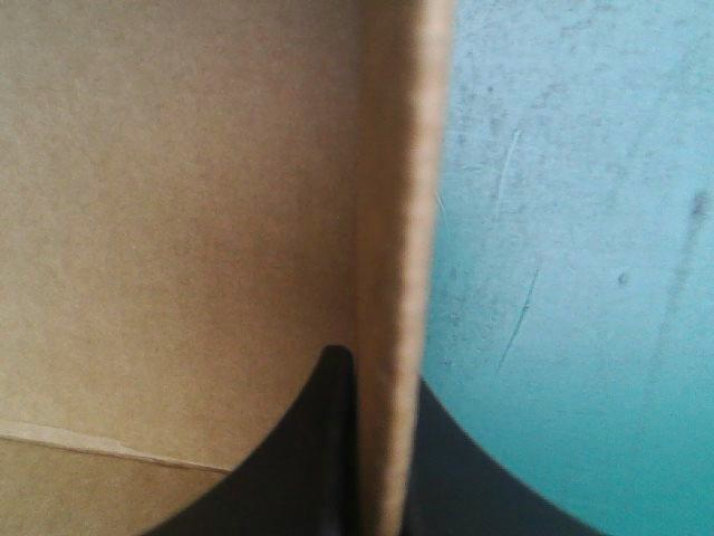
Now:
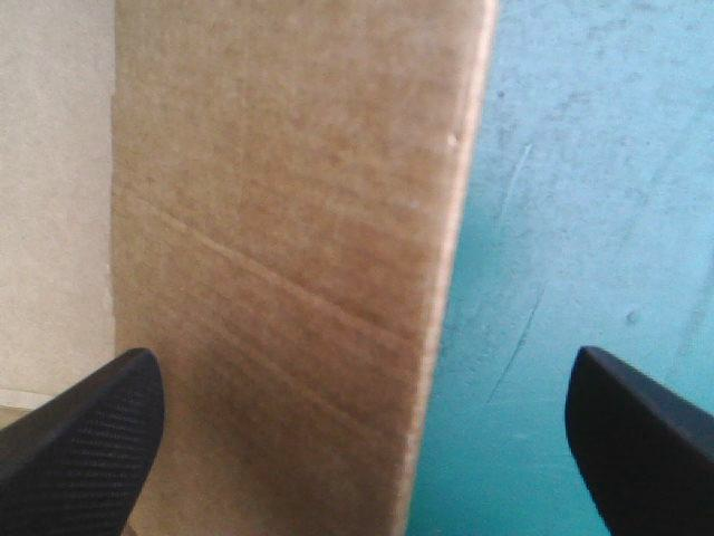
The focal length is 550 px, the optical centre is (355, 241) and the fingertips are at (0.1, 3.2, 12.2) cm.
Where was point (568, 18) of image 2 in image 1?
[542, 21]
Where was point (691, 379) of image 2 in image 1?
[682, 333]
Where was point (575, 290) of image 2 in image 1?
[569, 257]
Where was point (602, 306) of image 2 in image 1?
[595, 270]
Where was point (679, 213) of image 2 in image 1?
[655, 182]
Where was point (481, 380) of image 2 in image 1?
[491, 346]
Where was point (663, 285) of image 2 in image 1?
[647, 248]
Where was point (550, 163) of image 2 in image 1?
[537, 146]
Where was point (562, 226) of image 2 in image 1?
[553, 200]
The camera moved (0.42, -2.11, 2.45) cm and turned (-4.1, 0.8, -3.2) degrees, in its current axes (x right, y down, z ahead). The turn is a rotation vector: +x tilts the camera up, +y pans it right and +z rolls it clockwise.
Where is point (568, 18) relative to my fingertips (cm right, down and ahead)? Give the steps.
In image 1: (542, 21)
Lens distortion: small
Without the rotation = (542, 21) rotated by (4.1, -0.8, 3.2) degrees = (553, -14)
Shift in y = -14 - 18 = -32 px
Pixels from centre = -14 - 241 = -255 px
Depth = (focal length * move down - pixels from centre * move ahead) / shift = (550 * (-2.11) - (-255) * 2.45) / (-32) = (-1160.5 - (-624.75)) / (-32) = -535.75 / (-32) = 16.7 cm
Right of the camera = (x - centre x) * depth / focal length = (568 - 355) * 16.7 / 550 = 6.5 cm
Down from the camera = (y - centre y) * depth / focal length = (18 - 241) * 16.7 / 550 = -6.8 cm
Offset = (right, down, depth) - fingertips = (6.5, -6.8, 16.7) - (0.1, 3.2, 12.2) = (6.4, -10.0, 4.5) cm
Between the fingers? no
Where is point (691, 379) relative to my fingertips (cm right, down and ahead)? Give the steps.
In image 1: (682, 333)
Lens distortion: small
Without the rotation = (682, 333) rotated by (4.1, -0.8, 3.2) degrees = (664, 310)
Shift in y = 310 - 379 = -69 px
Pixels from centre = 310 - 241 = 69 px
Depth = (focal length * move down - pixels from centre * move ahead) / shift = (550 * (-2.11) - 69 * 2.45) / (-69) = (-1160.5 - 169.05) / (-69) = -1329.55 / (-69) = 19.3 cm
Right of the camera ≈ 11.6 cm
Down from the camera ≈ 4.8 cm
Offset = (right, down, depth) - fingertips = (11.6, 4.8, 19.3) - (0.1, 3.2, 12.2) = (11.5, 1.6, 7.1) cm
Between the fingers? no
